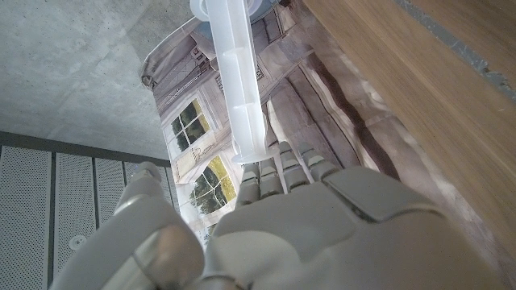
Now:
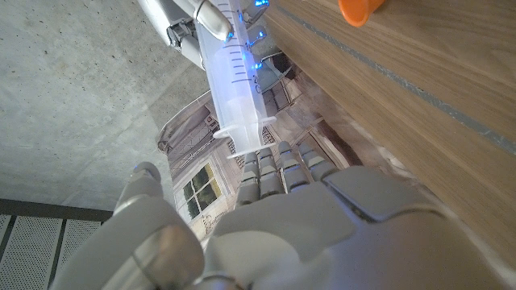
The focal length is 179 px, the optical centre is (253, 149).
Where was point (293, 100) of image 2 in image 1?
[285, 31]
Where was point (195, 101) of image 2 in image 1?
[179, 29]
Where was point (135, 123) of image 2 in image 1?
[113, 51]
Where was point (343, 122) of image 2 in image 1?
[333, 55]
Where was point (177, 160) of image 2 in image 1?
[164, 96]
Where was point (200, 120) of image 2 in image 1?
[185, 52]
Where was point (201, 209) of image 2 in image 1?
[190, 142]
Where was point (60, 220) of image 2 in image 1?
[49, 153]
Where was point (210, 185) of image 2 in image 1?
[198, 120]
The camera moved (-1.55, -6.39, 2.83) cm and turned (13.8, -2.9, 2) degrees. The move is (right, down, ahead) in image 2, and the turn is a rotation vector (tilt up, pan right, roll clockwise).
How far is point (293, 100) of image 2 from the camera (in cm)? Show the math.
Match in image 1: (285, 31)
Lens distortion: small, but non-square pixels can throw off triangulation
Estimated depth: about 78.1 cm
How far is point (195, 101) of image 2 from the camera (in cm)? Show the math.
Match in image 1: (179, 29)
Lens distortion: small, but non-square pixels can throw off triangulation
Estimated depth: about 101.4 cm
